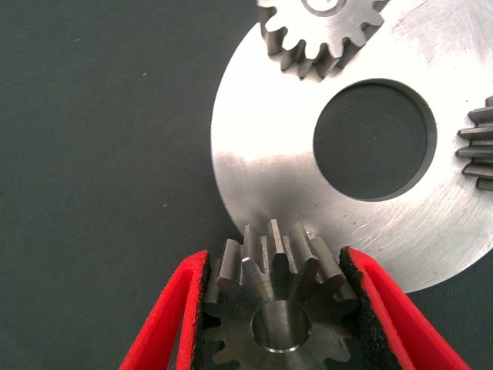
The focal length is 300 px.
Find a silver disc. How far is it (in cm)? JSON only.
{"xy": [262, 177], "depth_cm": 12.7}
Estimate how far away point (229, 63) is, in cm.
12.2
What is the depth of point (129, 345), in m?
0.147
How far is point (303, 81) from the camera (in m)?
0.120
